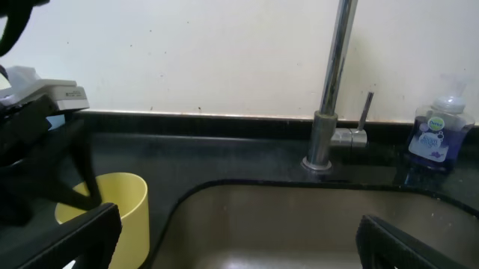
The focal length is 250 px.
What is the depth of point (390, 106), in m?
0.49
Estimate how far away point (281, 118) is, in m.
0.50
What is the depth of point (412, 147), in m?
0.46
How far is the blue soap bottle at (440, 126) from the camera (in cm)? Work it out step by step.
True size ≈ 15.0 cm
Edges: (422, 165), (461, 83)
Apparent size = sqrt((461 - 422)^2 + (165 - 83)^2) = 91 px
Depth = focal length * true size / apparent size = 250 * 15.0 / 91 = 41.2 cm
